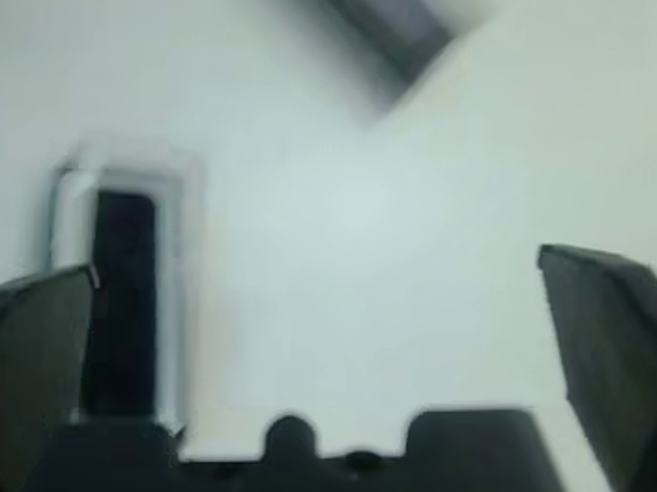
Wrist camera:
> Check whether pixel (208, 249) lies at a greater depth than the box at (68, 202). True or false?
true
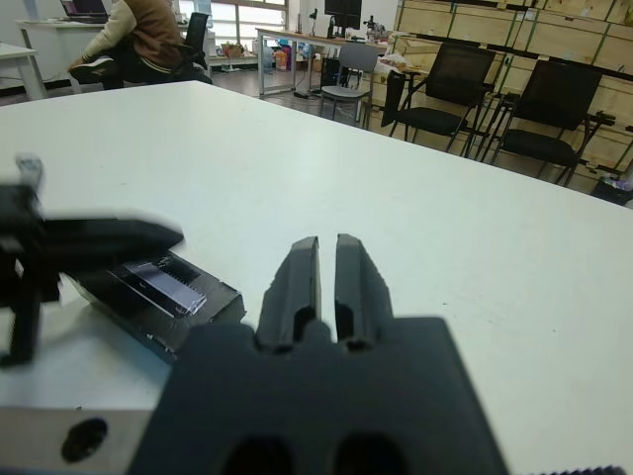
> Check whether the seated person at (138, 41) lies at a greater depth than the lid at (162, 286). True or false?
true
